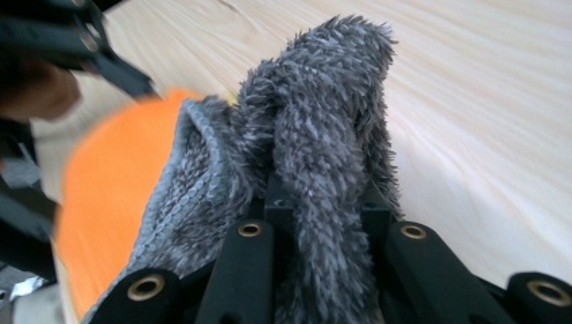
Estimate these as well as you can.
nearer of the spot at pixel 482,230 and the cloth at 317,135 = cloth at 317,135
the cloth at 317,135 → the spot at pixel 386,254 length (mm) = 33
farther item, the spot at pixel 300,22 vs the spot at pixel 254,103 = spot at pixel 300,22
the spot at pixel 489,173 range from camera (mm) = 173
